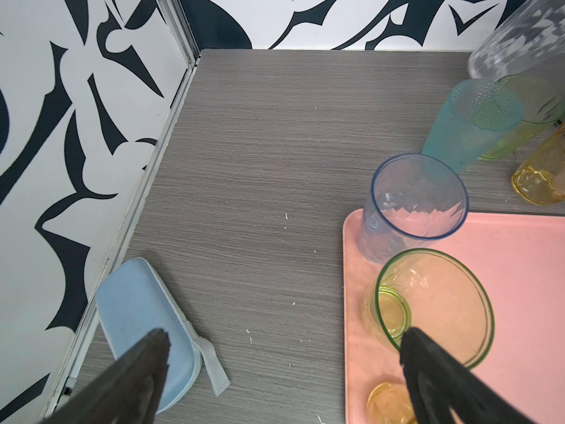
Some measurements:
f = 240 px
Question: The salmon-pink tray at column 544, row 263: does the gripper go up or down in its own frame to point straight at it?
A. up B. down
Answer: B

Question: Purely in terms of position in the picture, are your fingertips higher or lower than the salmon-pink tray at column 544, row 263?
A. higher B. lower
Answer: B

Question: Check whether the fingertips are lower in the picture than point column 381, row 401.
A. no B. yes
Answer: A

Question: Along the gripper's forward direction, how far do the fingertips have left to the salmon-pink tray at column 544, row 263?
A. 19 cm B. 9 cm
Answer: A

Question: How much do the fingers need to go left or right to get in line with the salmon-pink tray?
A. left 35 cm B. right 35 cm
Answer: B

